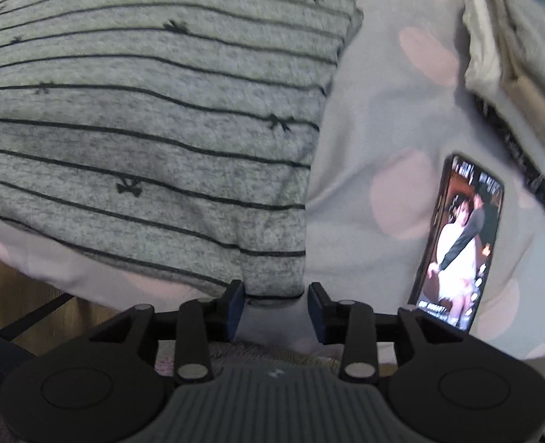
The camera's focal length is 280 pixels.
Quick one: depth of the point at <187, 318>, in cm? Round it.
8 cm.
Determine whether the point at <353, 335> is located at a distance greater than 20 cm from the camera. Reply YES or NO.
NO.
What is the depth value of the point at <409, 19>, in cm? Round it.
22 cm.
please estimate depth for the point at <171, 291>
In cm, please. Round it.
18 cm.
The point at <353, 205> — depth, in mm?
197 mm.
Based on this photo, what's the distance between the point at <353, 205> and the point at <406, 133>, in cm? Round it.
8 cm.
